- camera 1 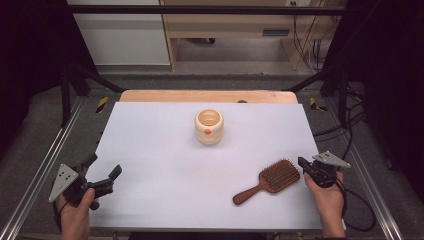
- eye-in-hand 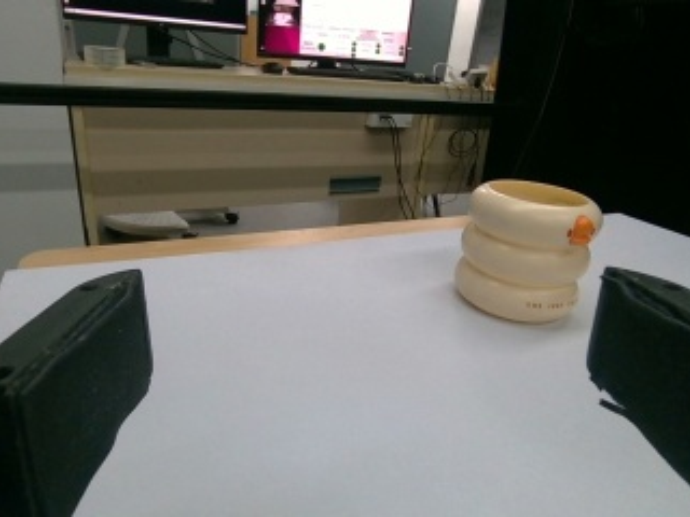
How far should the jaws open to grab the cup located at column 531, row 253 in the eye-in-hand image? Approximately 3.9 inches
